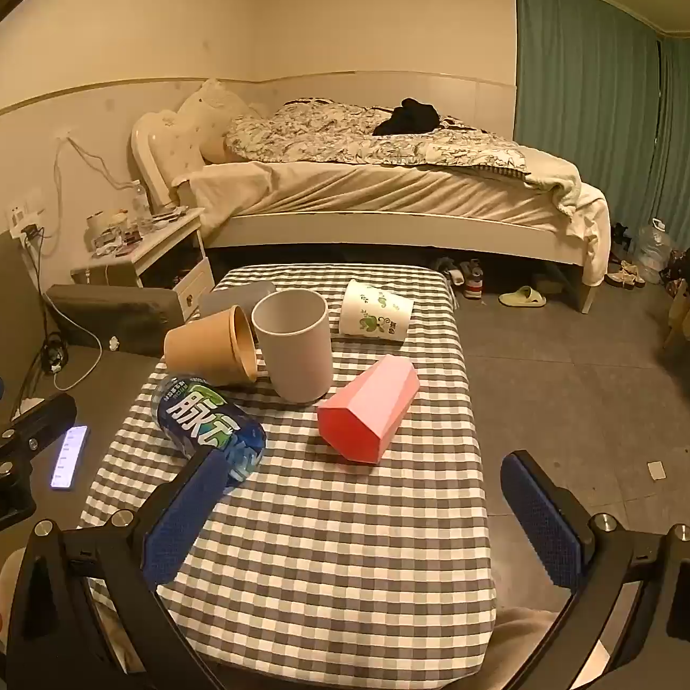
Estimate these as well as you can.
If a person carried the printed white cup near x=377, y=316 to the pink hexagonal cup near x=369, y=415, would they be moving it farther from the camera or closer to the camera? Closer
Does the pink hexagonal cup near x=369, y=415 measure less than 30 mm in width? No
